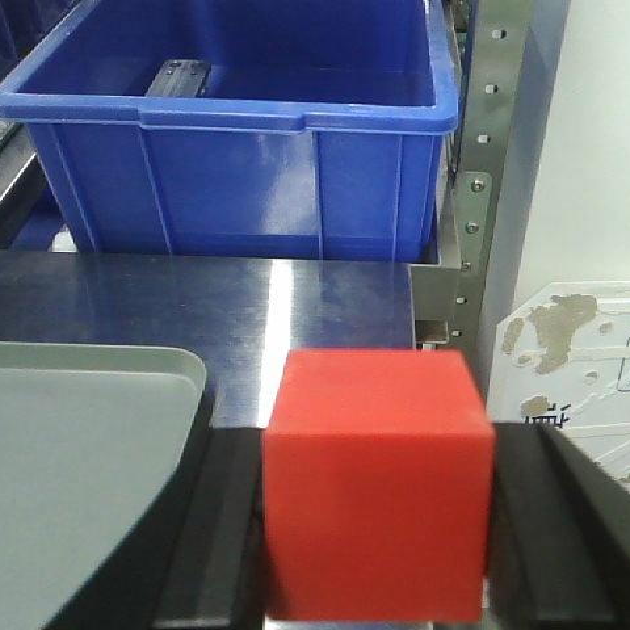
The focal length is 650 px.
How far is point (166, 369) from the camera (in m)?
0.427
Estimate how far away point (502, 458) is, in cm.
9.4
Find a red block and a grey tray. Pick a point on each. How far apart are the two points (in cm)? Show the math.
Red block: at (379, 439), depth ≈ 8.4 cm
Grey tray: at (71, 433), depth ≈ 38.7 cm
Gap in the image plane ≈ 19.1 cm
Depth gap = 38.7 - 8.4 = 30.3 cm
Straight-line distance = √(gap in the image plane² + depth gap²) = √(19.1² + 30.3²) = 35.8 cm
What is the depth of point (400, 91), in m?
0.846
